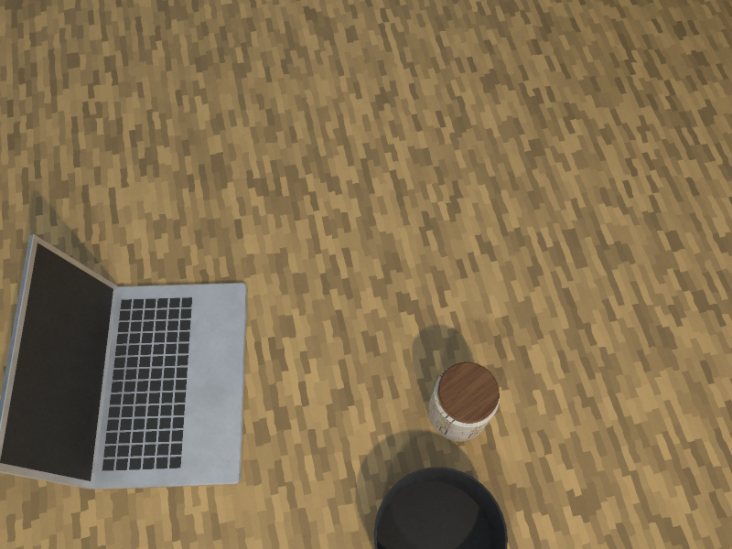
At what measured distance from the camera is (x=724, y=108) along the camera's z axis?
1.297 meters

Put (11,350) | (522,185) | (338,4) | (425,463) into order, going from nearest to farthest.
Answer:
(11,350) → (425,463) → (522,185) → (338,4)

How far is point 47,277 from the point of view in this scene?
38.36 inches

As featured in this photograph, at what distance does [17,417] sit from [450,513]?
1.922 feet

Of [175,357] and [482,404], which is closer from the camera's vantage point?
[482,404]

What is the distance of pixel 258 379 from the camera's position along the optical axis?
108.1 cm

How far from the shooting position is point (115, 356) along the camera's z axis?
3.550ft

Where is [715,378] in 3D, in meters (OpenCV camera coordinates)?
(0.536, 0.159, 1.088)

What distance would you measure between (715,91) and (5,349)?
1302 millimetres

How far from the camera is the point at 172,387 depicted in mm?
1062

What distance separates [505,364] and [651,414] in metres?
0.226

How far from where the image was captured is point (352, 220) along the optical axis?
1.196 meters

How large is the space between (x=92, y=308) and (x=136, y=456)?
8.95 inches

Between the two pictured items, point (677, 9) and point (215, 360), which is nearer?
point (215, 360)

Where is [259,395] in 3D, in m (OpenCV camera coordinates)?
(-0.161, 0.183, 1.071)

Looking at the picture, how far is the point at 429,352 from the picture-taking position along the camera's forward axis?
3.612 feet

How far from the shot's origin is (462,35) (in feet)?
4.471
